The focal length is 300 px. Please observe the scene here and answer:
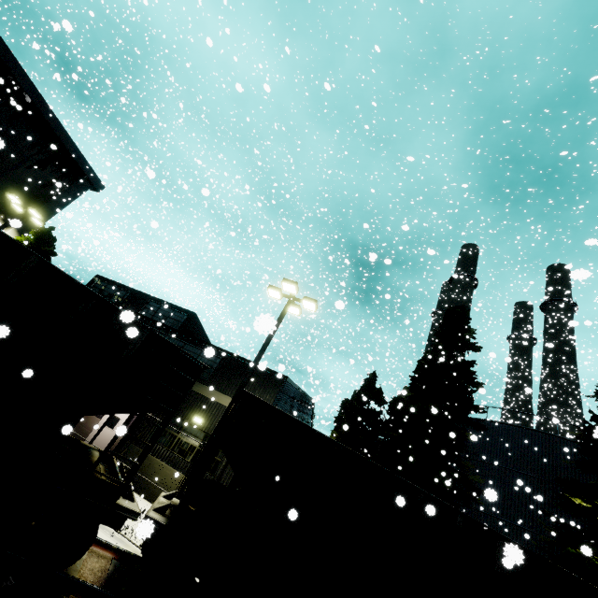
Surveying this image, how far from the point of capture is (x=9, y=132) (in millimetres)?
19234

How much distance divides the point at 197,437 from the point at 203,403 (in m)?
1.68

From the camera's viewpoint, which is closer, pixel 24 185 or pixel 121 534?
pixel 121 534

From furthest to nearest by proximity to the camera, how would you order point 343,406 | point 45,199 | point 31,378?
point 343,406 → point 45,199 → point 31,378

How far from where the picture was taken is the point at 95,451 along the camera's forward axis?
7.26 meters

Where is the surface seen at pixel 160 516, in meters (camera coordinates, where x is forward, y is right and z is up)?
(6.07, -2.82, -4.41)

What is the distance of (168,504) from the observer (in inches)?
247

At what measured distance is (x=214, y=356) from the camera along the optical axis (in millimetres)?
17672

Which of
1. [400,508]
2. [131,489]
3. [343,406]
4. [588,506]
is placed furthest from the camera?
[343,406]

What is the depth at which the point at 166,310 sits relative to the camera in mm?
23672

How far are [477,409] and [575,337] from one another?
11907 millimetres

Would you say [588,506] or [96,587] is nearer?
[96,587]

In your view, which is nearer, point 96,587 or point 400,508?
point 96,587

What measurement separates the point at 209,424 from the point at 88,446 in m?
8.40

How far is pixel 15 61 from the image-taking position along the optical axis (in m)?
17.8

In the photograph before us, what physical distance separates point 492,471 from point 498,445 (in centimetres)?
185

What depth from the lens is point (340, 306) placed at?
3.60m

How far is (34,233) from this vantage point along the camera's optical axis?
18984 mm

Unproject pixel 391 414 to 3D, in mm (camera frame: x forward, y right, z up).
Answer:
(22609, 6959, -8726)

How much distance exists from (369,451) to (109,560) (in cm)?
1209

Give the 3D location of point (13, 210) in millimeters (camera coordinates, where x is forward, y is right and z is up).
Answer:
(20609, -19676, 6086)

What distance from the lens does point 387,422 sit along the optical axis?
72.4 feet

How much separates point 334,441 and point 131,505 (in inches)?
172
